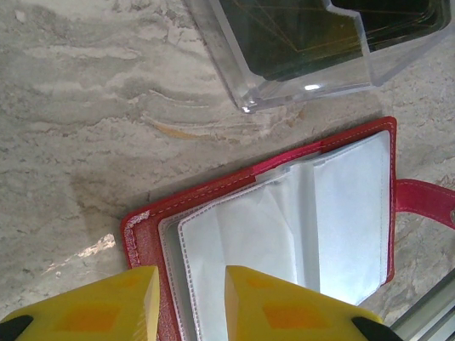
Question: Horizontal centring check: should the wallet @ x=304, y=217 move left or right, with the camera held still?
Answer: left

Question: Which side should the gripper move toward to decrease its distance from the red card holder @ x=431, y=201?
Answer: right

